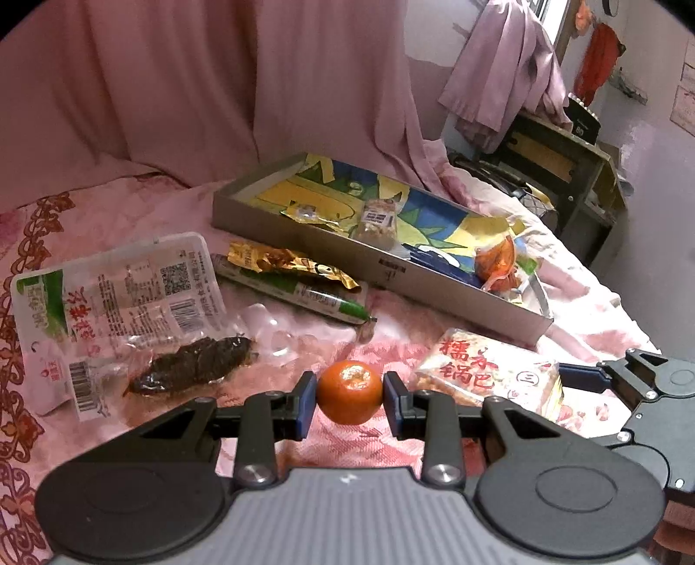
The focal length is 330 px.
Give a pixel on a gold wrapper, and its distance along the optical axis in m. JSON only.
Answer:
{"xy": [282, 261], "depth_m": 0.254}

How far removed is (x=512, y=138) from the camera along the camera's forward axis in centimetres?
82.1

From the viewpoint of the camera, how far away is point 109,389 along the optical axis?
138 mm

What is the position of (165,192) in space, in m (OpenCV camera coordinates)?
(-0.212, -0.127, 0.311)

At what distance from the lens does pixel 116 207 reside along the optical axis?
25.6cm

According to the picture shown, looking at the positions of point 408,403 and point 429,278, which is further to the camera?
point 429,278

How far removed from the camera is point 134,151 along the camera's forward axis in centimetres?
33.7

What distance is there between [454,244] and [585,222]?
1678 mm

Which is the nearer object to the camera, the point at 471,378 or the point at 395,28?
the point at 471,378

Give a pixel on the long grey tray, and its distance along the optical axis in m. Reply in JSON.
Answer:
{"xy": [391, 270], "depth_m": 0.279}

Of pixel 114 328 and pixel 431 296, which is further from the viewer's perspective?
pixel 431 296

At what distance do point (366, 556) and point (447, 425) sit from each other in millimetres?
48

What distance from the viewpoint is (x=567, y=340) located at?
34.5 cm

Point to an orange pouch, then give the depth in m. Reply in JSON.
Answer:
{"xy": [500, 265], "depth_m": 0.308}

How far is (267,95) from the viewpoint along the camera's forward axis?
420mm

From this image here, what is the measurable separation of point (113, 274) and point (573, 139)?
97.9 centimetres

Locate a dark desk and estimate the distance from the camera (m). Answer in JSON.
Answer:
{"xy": [565, 174], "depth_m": 0.698}

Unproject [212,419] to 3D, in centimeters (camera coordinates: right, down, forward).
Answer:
(-4.1, 3.5, 8.5)

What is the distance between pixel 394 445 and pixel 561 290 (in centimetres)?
38.4

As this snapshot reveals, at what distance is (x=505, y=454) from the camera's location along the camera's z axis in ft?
0.209

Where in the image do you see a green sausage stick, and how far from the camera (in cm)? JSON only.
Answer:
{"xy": [304, 296], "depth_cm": 24.1}

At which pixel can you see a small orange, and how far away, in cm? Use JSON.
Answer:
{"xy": [350, 391], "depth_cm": 13.6}

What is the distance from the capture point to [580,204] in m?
0.693
